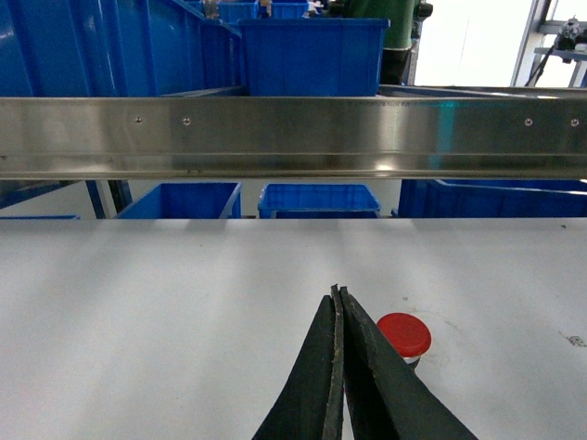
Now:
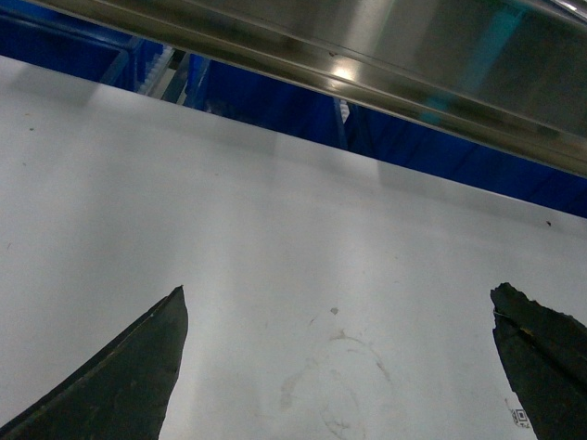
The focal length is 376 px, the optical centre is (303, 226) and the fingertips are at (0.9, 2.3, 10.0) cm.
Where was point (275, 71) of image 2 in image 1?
[327, 176]
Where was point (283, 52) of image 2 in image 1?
[328, 164]
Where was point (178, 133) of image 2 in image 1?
[277, 231]
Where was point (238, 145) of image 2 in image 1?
[315, 229]
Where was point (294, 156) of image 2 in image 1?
[352, 228]
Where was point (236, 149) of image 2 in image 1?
[315, 232]
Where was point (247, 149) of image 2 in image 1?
[321, 230]
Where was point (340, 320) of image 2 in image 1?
[411, 303]
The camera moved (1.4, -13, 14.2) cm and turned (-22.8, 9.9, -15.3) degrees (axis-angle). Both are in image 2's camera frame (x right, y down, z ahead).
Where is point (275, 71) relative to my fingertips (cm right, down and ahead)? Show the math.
Match in image 1: (327, 176)
Lens distortion: small
Corrected for the turn = (327, 176) rotated by (22.8, -9.9, 15.3) degrees = (297, 8)
Disparity in y = 8 − 71 = -63 px
Pixels from centre = 8 − 226 = -218 px
Depth = (focal length × move down − pixels from centre × move ahead) ÷ disparity = (376 × (-13) − (-218) × 14.2) ÷ (-63) = (-4888 − (-3095.6)) ÷ (-63) = -1792.4 ÷ (-63) = 28.5 cm
Right of the camera ≈ -2.1 cm
Down from the camera ≈ -11.9 cm
From the fingertips = (right, down, depth) − fingertips = (-2.1, -11.9, 28.5) − (0.9, 2.3, 10.0) = (-3.0, -14.2, 18.5) cm
Would closing now pinch that exact spot? no
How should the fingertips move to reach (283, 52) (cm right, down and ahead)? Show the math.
Match in image 1: (328, 164)
Lens distortion: small
Corrected for the turn = (328, 164) rotated by (22.8, -9.9, 15.3) degrees = (302, -7)
Disparity in y = -7 − 52 = -59 px
Pixels from centre = -7 − 226 = -233 px
Depth = (focal length × move down − pixels from centre × move ahead) ÷ disparity = (376 × (-13) − (-233) × 14.2) ÷ (-59) = (-4888 − (-3308.6)) ÷ (-59) = -1579.4 ÷ (-59) = 26.8 cm
Right of the camera ≈ -1.5 cm
Down from the camera ≈ -12.6 cm
From the fingertips = (right, down, depth) − fingertips = (-1.5, -12.6, 26.8) − (0.9, 2.3, 10.0) = (-2.4, -14.9, 16.8) cm
Would closing now pinch that exact spot? no
